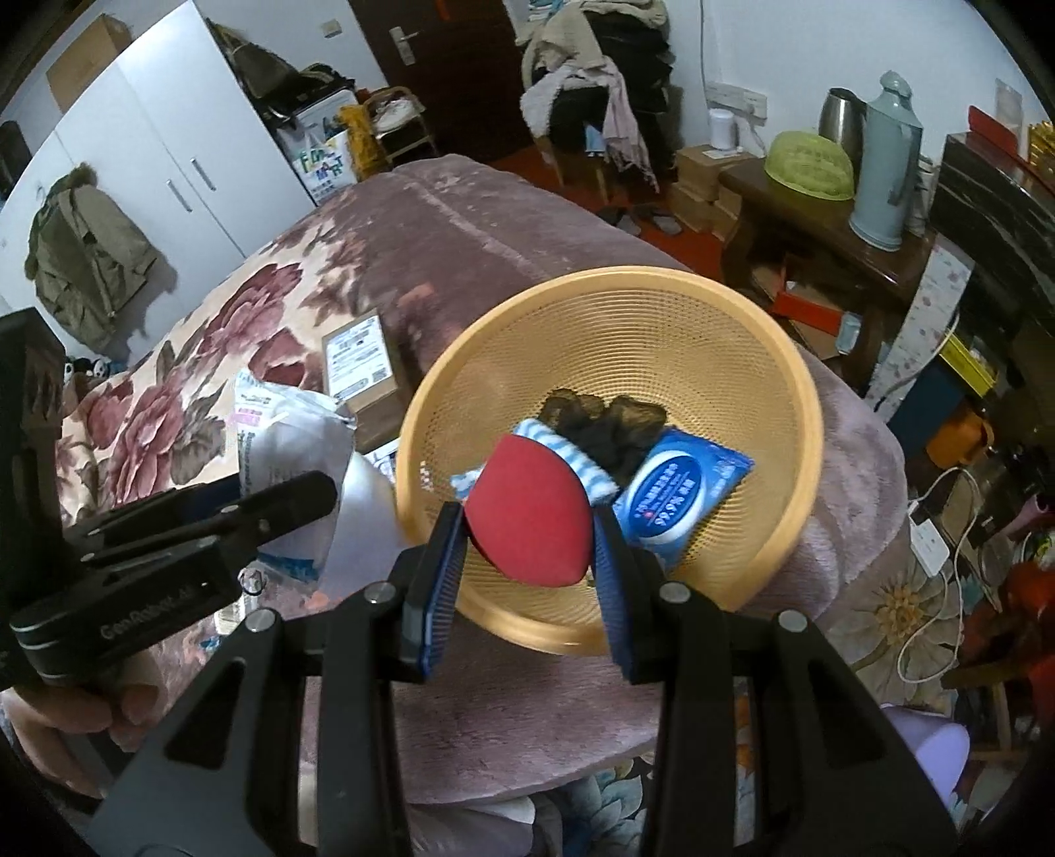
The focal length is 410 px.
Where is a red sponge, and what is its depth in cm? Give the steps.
Location: (525, 507)
Opposite edges: (504, 574), (565, 462)
Size in pixels = sqrt((565 - 504)**2 + (574 - 462)**2) = 128 px
Actual size ~ 3.8 cm
Distance from the camera = focal length * actual size / size in pixels = 410 * 3.8 / 128 = 12.2 cm
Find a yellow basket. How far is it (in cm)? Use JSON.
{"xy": [676, 340], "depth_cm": 31.5}
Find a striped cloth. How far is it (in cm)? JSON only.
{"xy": [599, 486], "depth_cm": 27.5}
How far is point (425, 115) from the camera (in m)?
1.475
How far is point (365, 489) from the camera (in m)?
0.238
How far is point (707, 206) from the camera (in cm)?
119.5
